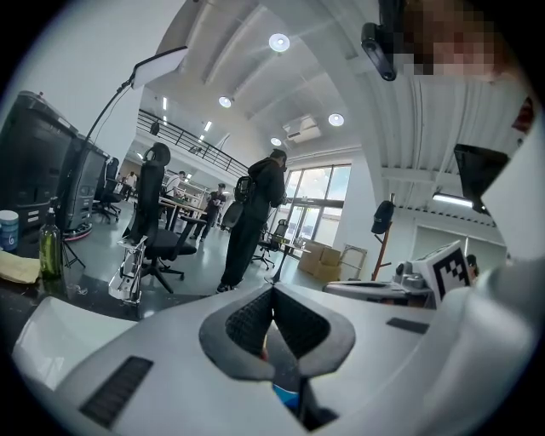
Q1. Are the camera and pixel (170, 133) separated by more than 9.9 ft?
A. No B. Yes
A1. B

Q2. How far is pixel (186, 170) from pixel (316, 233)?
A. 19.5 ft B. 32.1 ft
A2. A

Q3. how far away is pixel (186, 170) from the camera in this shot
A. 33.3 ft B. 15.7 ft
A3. B

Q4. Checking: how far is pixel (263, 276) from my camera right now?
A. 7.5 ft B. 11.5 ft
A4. A

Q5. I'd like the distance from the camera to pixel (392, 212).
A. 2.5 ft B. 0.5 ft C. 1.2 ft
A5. A

